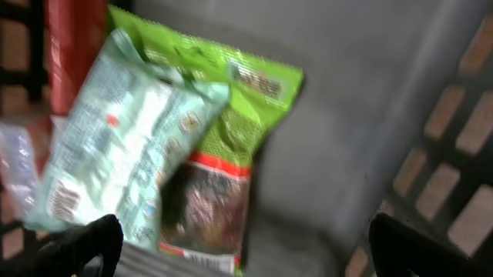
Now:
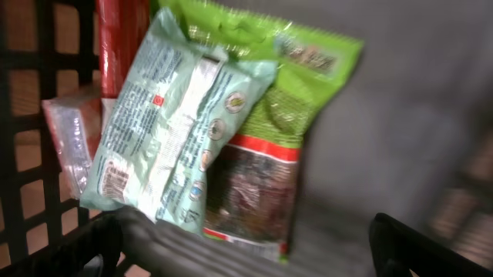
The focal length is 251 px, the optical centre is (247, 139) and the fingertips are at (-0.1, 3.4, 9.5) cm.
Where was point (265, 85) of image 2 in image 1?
[219, 106]
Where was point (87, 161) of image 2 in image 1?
[34, 181]
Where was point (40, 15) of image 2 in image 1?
out of view
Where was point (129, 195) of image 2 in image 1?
[79, 215]
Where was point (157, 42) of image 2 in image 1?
[111, 63]
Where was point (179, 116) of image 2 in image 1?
[133, 136]
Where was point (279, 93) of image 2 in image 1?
[232, 114]
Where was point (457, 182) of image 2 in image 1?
[384, 194]
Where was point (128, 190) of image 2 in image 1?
[79, 210]
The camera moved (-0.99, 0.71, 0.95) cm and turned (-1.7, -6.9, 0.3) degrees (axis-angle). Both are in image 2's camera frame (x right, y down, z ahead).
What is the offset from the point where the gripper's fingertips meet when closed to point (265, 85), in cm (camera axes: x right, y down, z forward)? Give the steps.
In image 1: (219, 106)
Lens distortion: small
With the camera's turn undone = (219, 106) rotated by (1.7, 6.9, -0.3) degrees = (249, 99)
Disparity in x = 249 − 265 = -16 px
Pixels from centre = 249 − 247 = 2 px
Depth = (focal length × move right − pixels from centre × move ahead) ÷ disparity = (251 × (-0.99) − 2 × 0.95) ÷ (-16) = (-248.49 − 1.9) ÷ (-16) = -250.39 ÷ (-16) = 15.6 cm
Right of the camera = (x − centre x) × depth ÷ focal length = (265 − 247) × 15.6 ÷ 251 = 1.1 cm
Down from the camera = (y − centre y) × depth ÷ focal length = (85 − 139) × 15.6 ÷ 251 = -3.4 cm
From the fingertips = (right, down, depth) − fingertips = (1.1, -3.4, 15.6) − (-0.1, 3.4, 9.5) = (1.2, -6.8, 6.1) cm
Would the fingertips close on that exact spot? no
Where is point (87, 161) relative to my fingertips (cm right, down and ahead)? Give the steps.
In image 1: (34, 181)
Lens distortion: small
With the camera's turn undone = (34, 181) rotated by (1.7, 6.9, -0.3) degrees = (82, 171)
Disparity in y = 171 − 161 = 10 px
Pixels from centre = 171 − 139 = 32 px
Depth = (focal length × move down − pixels from centre × move ahead) ÷ disparity = (251 × 0.71 − 32 × 0.95) ÷ 10 = (178.21 − 30.4) ÷ 10 = 147.81 ÷ 10 = 14.8 cm
Right of the camera ≈ -9.6 cm
Down from the camera ≈ 1.4 cm
From the fingertips = (right, down, depth) − fingertips = (-9.6, 1.4, 14.8) − (-0.1, 3.4, 9.5) = (-9.5, -2.0, 5.3) cm
Would the fingertips close on that exact spot? no
